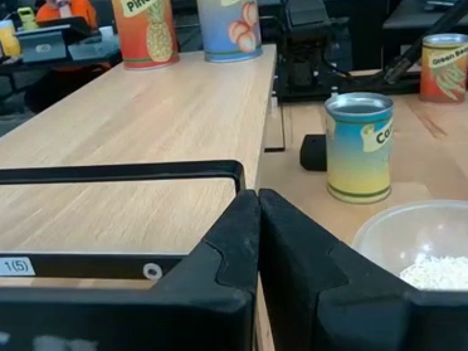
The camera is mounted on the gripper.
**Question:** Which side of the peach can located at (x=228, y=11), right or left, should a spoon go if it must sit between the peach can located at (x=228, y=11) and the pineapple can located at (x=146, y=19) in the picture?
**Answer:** left

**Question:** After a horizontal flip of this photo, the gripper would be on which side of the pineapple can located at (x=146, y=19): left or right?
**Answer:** left

